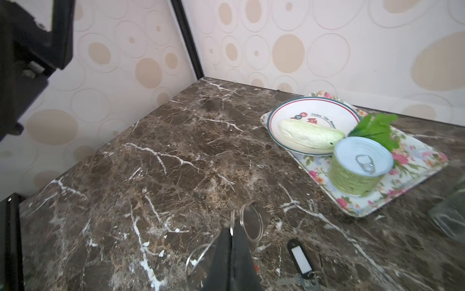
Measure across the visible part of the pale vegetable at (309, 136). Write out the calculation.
Physical size ~ 4.5 cm
Edges: (307, 146), (313, 124)
Apparent size = sqrt((313 - 307)**2 + (146 - 124)**2) = 23 px
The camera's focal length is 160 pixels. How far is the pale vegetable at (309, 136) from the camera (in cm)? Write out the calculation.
Depth = focal length * physical size / apparent size = 160 * 4.5 / 23 = 31.3 cm
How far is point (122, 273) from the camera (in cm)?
27.0
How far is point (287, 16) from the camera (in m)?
0.442
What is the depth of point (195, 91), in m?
0.676
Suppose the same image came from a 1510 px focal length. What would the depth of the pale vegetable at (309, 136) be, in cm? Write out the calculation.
Depth = focal length * physical size / apparent size = 1510 * 4.5 / 23 = 295.4 cm
